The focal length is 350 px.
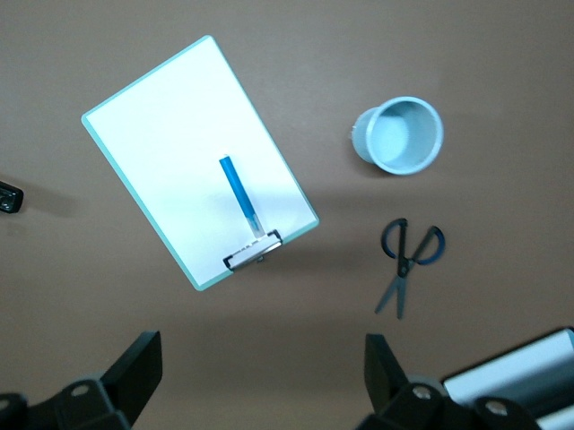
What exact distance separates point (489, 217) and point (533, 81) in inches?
7.99

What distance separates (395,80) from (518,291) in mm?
388

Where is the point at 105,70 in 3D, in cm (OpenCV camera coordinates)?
(-25.8, -20.5, 48.2)

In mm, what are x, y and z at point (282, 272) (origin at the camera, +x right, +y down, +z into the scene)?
(-11, 88, 542)

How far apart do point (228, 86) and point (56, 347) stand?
1.642 ft

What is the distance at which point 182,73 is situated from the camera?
48.3 cm

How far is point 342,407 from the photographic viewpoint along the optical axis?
0.589m

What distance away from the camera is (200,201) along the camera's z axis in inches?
20.36

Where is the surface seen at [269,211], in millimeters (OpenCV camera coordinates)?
(-30, -7, 521)

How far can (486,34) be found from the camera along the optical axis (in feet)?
1.570

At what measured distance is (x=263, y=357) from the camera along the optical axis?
0.570m

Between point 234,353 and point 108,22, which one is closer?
point 108,22

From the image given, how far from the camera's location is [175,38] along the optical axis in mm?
476

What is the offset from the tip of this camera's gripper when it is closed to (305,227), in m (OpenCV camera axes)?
(0.035, -0.044, 0.362)

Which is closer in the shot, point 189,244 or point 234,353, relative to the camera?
point 189,244

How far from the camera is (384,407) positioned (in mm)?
107

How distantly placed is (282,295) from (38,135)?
43.2 centimetres

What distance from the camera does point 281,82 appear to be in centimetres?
48.9

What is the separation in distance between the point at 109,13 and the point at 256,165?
284 mm

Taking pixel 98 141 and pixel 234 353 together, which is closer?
pixel 98 141

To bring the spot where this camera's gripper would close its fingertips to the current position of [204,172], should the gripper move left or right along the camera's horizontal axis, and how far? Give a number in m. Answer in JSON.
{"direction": "left", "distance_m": 0.114}

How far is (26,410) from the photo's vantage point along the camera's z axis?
4.11 inches

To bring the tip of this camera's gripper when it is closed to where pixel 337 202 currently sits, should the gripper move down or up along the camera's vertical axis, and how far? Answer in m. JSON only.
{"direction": "up", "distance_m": 0.080}

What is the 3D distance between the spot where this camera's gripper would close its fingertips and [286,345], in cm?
43.0

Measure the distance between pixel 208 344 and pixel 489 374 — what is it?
0.459 meters
